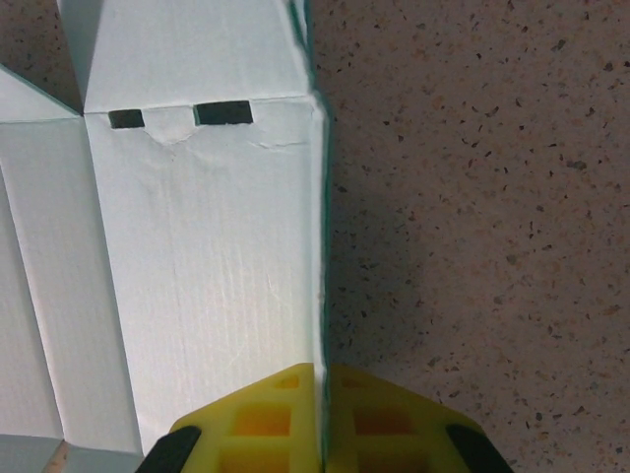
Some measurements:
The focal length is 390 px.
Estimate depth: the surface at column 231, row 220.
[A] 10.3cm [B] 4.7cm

[A]

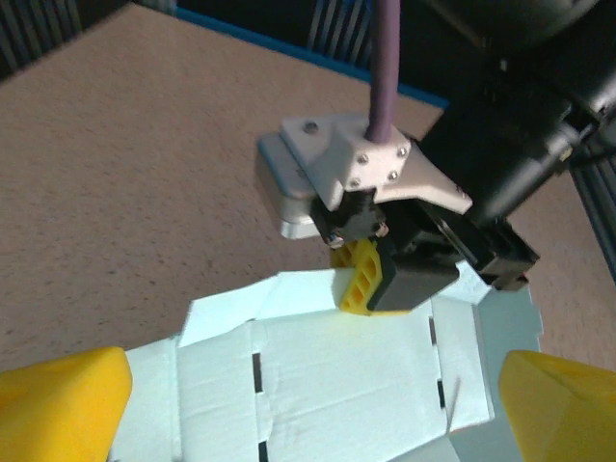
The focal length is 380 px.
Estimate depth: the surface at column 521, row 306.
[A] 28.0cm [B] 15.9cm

[A]

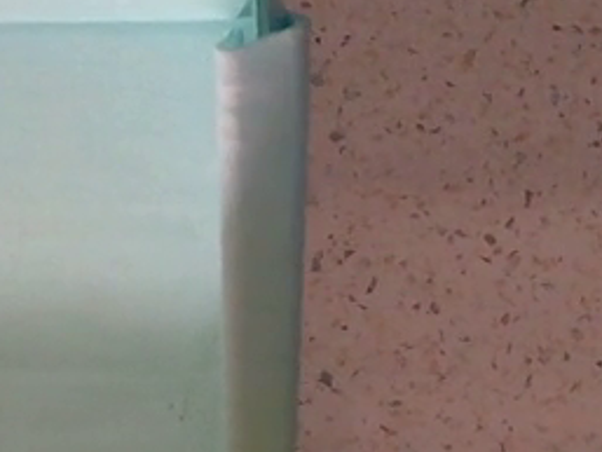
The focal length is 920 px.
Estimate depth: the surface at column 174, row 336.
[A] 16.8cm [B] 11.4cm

[B]

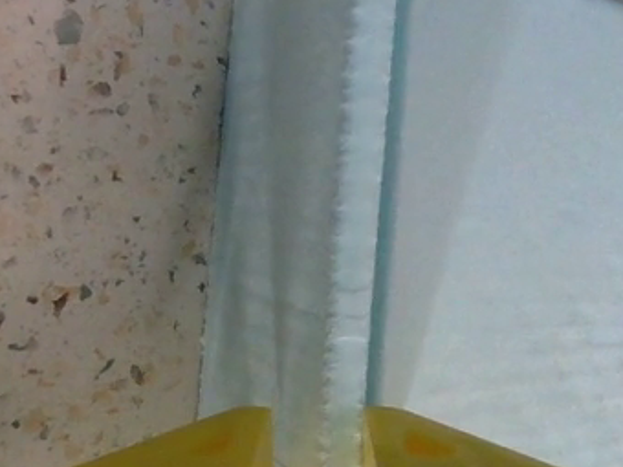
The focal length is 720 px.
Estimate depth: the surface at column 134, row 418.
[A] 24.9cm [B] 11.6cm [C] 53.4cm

[B]

